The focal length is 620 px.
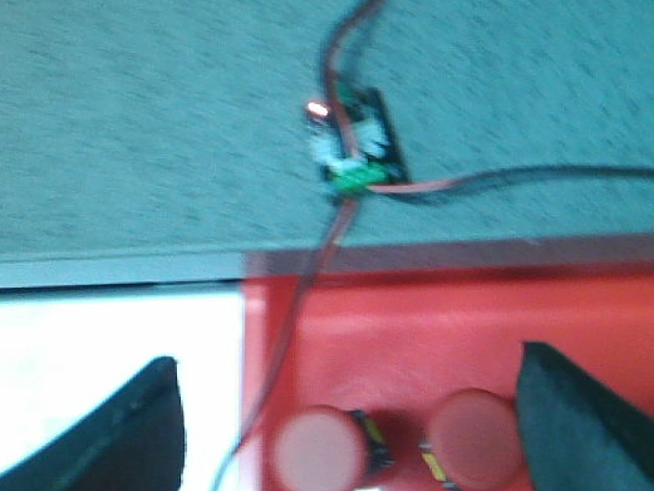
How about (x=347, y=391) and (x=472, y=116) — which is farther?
(x=347, y=391)

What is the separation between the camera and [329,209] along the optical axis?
0.861ft

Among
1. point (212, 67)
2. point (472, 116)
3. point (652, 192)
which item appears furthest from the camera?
point (212, 67)

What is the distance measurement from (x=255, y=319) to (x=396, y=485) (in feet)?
0.36

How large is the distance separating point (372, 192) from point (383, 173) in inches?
0.43

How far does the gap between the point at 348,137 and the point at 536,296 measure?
146 mm

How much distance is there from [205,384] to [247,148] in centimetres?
14.3

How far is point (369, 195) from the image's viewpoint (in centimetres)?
25.8

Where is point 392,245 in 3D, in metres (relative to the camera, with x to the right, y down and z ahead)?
(0.027, 0.000, 0.255)

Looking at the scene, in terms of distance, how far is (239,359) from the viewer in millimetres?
318

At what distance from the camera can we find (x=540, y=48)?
26.6 cm

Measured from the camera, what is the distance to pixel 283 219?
26.5cm

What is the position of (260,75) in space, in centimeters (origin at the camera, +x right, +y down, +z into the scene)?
(-3.1, -7.9, 28.7)

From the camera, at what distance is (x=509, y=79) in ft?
0.86

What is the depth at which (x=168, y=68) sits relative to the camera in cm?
29.7

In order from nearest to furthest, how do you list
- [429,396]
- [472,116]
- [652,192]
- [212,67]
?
[652,192] → [472,116] → [212,67] → [429,396]

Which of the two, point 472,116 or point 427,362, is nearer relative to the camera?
point 472,116

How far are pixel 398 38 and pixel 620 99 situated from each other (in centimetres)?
9.9

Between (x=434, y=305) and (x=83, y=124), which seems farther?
(x=434, y=305)

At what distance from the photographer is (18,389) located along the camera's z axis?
0.36m

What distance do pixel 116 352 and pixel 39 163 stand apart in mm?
121

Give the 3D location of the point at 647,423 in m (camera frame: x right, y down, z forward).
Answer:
(0.043, 0.024, 0.083)

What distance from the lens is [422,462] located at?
12.36 inches
